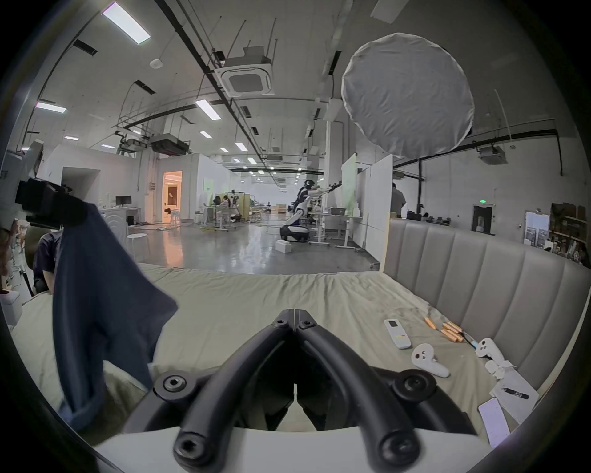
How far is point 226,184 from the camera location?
697.9 cm

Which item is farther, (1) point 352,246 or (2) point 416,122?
(1) point 352,246

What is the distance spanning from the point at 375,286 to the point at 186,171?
7.713 m

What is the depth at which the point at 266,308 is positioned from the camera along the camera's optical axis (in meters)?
0.619

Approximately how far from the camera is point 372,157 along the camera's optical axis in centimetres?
597.1

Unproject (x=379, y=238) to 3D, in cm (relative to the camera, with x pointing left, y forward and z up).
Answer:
(-139.7, 268.8, -3.4)

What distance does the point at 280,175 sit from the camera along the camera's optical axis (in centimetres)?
691.1

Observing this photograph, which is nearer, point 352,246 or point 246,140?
point 352,246

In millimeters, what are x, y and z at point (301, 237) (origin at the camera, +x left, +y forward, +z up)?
(-127, 4099, -12)

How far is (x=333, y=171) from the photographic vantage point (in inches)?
221.20

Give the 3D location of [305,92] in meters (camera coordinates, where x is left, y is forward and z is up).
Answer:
(-0.316, 4.423, 4.708)

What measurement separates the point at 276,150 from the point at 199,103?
4.581 metres

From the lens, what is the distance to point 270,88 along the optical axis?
8.670 feet

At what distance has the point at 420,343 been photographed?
0.386 metres

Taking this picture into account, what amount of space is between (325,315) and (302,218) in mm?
3905

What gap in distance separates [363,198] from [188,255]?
371.7 cm

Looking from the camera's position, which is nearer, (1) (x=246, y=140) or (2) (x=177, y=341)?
(2) (x=177, y=341)

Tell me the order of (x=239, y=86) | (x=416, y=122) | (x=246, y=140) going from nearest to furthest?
(x=416, y=122) → (x=239, y=86) → (x=246, y=140)

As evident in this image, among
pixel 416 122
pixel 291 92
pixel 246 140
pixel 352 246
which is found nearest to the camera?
pixel 416 122

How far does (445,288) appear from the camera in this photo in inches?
19.97

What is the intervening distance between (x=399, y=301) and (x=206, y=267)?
2445mm

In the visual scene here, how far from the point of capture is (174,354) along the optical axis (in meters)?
0.319

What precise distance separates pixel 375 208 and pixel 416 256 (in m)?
2.441
